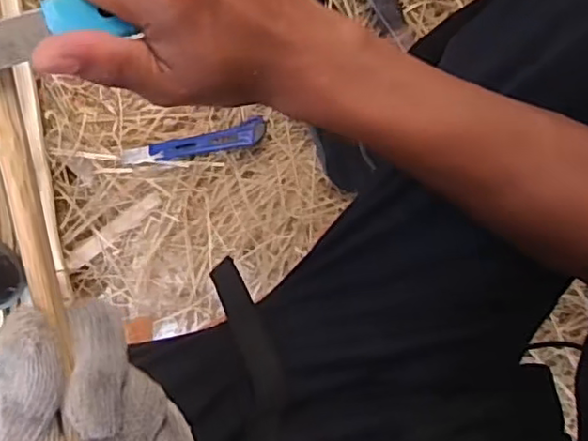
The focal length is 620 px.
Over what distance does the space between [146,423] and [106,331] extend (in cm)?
4.1

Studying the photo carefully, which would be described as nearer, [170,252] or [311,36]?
[311,36]

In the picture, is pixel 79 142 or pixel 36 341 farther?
pixel 79 142

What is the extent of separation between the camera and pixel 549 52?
1.209ft

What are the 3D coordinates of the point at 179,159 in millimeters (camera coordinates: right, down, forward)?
(-140, -75, 758)

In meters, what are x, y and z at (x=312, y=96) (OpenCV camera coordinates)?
(0.009, -0.059, 0.296)

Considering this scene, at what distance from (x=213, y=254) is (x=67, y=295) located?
0.190m

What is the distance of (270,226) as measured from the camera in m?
0.798

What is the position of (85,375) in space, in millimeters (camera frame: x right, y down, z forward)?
(-82, 61, 243)

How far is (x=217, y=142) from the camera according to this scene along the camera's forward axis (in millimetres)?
755

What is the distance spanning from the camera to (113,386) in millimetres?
244

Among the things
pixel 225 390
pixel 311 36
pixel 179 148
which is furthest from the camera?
pixel 179 148

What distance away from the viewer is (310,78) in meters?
0.292

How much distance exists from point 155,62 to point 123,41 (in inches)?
0.68

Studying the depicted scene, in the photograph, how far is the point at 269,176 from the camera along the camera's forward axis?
2.604 ft

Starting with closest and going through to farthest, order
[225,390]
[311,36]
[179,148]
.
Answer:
[311,36]
[225,390]
[179,148]

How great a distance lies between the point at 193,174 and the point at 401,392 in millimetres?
415

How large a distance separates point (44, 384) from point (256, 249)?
565mm

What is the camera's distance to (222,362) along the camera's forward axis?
454 millimetres

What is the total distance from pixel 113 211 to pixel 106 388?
1.846 ft

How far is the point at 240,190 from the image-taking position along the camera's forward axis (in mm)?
766

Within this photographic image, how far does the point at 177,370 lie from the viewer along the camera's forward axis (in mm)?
459

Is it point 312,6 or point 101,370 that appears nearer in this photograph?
point 101,370
